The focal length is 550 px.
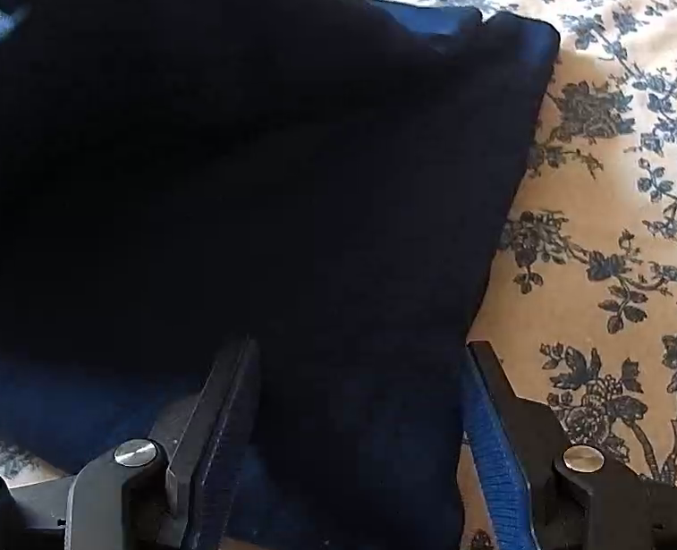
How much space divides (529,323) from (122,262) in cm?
14.2

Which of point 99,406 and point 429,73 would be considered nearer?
point 99,406

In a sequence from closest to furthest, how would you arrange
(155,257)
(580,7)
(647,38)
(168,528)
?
(168,528) → (155,257) → (647,38) → (580,7)

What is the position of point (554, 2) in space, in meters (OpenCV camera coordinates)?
(0.174, -0.214, 0.377)

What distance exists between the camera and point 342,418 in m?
0.14

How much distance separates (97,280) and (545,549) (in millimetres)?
159

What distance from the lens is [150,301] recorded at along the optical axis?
17.2cm

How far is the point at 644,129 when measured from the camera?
26.2cm

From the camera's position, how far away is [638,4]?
1.183 ft

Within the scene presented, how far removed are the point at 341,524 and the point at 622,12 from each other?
410mm

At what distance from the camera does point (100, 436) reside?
143mm

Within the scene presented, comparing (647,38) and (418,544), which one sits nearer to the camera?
(418,544)

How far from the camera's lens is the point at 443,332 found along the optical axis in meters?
0.16

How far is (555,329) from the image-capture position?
0.18m

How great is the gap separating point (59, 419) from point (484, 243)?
150 mm

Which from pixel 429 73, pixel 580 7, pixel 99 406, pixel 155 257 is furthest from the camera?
pixel 580 7

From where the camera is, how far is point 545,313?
0.613 feet

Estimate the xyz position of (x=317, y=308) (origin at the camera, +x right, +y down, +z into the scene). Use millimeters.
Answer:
(-6, 10, 168)

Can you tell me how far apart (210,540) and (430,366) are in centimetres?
9.0

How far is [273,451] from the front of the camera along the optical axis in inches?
5.38

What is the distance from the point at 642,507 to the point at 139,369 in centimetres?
13.7

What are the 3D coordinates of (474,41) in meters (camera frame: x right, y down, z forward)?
(0.074, -0.125, 0.273)

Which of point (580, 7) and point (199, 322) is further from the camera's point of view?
point (580, 7)
